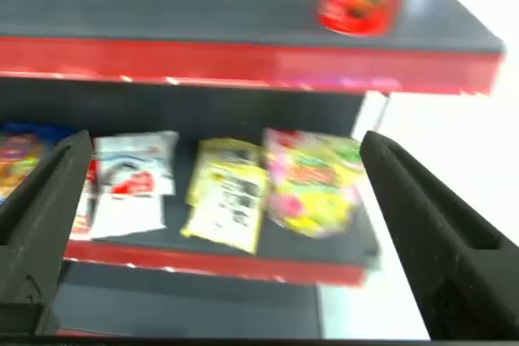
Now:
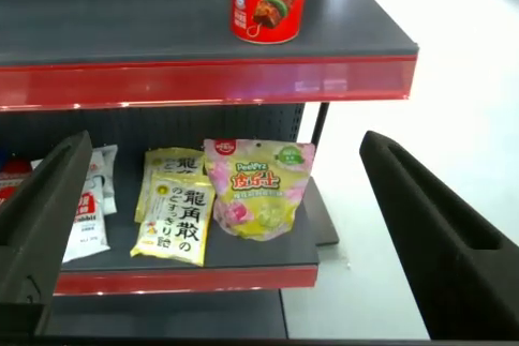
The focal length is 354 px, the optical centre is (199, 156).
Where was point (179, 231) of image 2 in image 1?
[232, 218]
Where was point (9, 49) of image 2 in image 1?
[115, 27]
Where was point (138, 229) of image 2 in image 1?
[193, 212]
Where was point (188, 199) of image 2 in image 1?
[242, 189]
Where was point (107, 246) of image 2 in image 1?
[164, 225]
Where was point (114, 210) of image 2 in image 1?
[171, 192]
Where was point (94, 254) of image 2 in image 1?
[151, 231]
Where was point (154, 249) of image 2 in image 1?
[207, 232]
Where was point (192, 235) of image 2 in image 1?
[244, 223]
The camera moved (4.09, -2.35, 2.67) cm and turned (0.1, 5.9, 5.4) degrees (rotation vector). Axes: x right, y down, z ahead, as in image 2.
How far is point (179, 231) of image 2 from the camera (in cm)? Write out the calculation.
Match in image 1: (232, 218)
Lens distortion: small
With the camera's turn undone = (232, 218) rotated by (-0.1, -5.9, -5.4) degrees = (201, 217)
Disparity in x = 201 - 179 = 22 px
Pixels from centre = 201 - 199 = 2 px
Depth = (focal length * move right - pixels from centre * move ahead) / disparity = (354 * 4.09 - 2 * 2.67) / 22 = (1447.86 - 5.34) / 22 = 1442.52 / 22 = 65.6 cm
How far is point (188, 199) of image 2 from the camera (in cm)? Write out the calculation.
Match in image 1: (242, 189)
Lens distortion: small
With the camera's turn undone = (242, 189) rotated by (-0.1, -5.9, -5.4) degrees = (208, 187)
Disparity in x = 208 - 188 = 20 px
Pixels from centre = 208 - 199 = 9 px
Depth = (focal length * move right - pixels from centre * move ahead) / disparity = (354 * 4.09 - 9 * 2.67) / 20 = (1447.86 - 24.03) / 20 = 1423.83 / 20 = 71.2 cm
